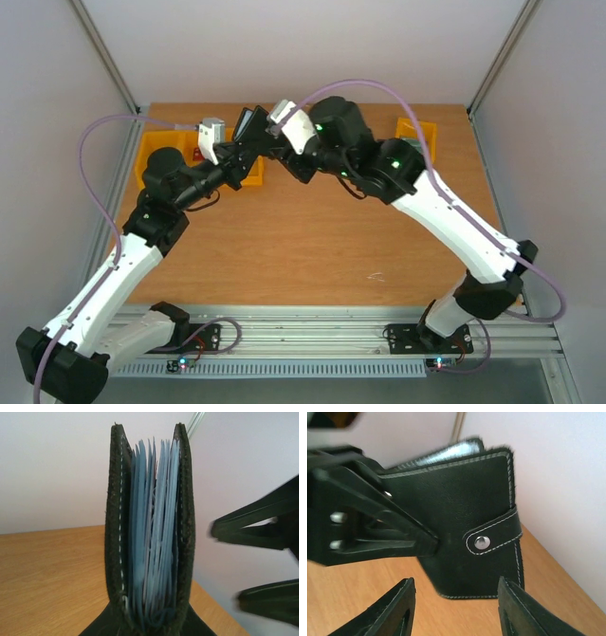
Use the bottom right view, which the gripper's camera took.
State the lateral offset of the card holder @ (461,514) with respect to the gripper tips. [centimeters] Number only. Use signs: + is right.
Answer:
+0.3
In the wrist camera image, does the gripper need to move up or down to point straight at the card holder @ (461,514)?
Answer:
up
what's the forward distance to the card holder @ (461,514) from the fingertips along the tool axis
[centimeters] Number only.
Answer:
3.5
